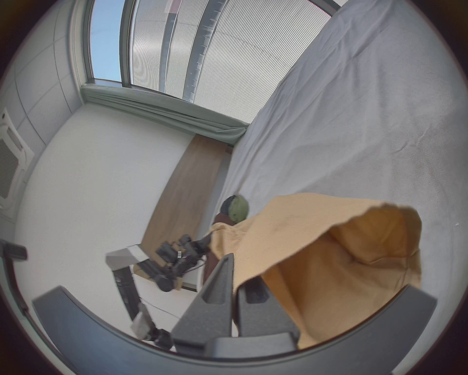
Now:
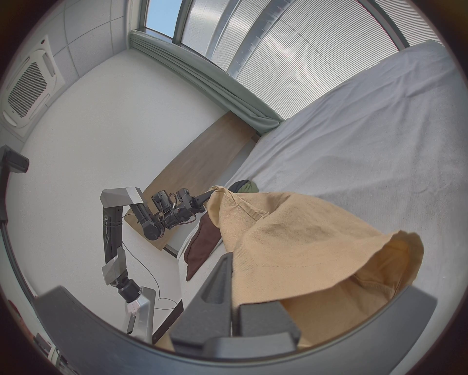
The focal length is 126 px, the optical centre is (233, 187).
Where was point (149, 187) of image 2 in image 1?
[146, 233]
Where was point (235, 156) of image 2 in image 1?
[216, 174]
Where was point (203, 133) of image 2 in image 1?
[179, 163]
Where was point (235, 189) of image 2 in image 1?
[226, 207]
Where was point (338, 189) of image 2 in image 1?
[318, 177]
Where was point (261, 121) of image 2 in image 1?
[229, 133]
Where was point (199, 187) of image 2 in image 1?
[193, 217]
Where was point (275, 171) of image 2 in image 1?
[256, 178]
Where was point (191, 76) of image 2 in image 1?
[150, 113]
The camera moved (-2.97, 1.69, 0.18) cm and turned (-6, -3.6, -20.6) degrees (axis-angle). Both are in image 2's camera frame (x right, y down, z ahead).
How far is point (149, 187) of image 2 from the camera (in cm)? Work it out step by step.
In image 1: (146, 233)
Lens distortion: too large to triangulate
Estimated depth ≈ 89.2 cm
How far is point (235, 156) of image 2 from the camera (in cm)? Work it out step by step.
In image 1: (216, 174)
Lens distortion: small
Corrected for the turn = (216, 174) rotated by (6, 3.6, 20.6) degrees = (232, 157)
Parallax in x = 232 - 235 = -3 px, too small to triangulate
Estimated depth ≈ 122.3 cm
